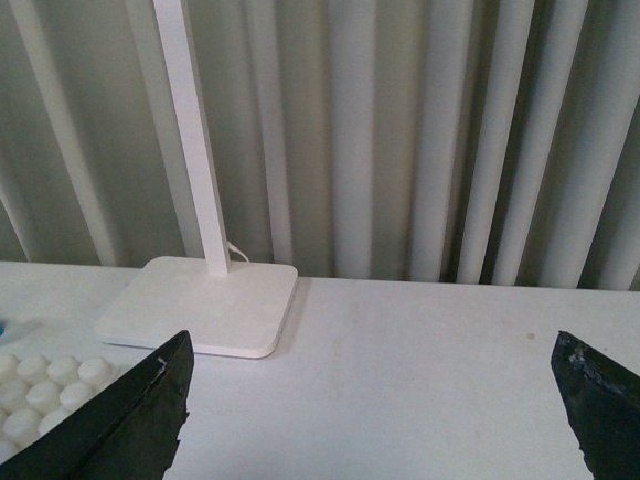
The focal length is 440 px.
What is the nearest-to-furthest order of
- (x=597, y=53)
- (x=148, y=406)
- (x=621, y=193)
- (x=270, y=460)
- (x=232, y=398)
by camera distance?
1. (x=148, y=406)
2. (x=270, y=460)
3. (x=232, y=398)
4. (x=597, y=53)
5. (x=621, y=193)

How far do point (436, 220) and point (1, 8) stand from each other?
562 millimetres

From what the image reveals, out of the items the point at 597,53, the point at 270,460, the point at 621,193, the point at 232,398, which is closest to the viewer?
the point at 270,460

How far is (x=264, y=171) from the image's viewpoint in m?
0.571

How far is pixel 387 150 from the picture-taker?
537 millimetres

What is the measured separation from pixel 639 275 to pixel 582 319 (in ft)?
0.450

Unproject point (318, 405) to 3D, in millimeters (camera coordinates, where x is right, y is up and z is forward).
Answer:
(-1, -149, 394)

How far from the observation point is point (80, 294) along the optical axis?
1.789ft

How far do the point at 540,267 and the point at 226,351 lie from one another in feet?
1.317

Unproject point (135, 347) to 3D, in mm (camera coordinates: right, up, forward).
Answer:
(-193, -112, 459)

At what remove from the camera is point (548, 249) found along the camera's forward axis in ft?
1.773

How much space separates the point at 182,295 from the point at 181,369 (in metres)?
0.444

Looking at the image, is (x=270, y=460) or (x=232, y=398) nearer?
(x=270, y=460)

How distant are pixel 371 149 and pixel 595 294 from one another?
325 millimetres

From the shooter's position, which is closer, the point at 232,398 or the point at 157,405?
the point at 157,405

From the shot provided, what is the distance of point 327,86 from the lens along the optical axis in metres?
0.511

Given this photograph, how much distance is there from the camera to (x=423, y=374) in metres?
0.422

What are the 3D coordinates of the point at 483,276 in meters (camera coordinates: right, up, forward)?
(0.219, -0.049, 0.581)

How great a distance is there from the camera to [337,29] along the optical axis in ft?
1.539

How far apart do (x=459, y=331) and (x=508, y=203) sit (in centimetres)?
16.7

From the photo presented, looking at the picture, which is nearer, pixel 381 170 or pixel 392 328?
pixel 392 328

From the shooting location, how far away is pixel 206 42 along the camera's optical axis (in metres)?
0.505

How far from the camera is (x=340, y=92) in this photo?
500mm
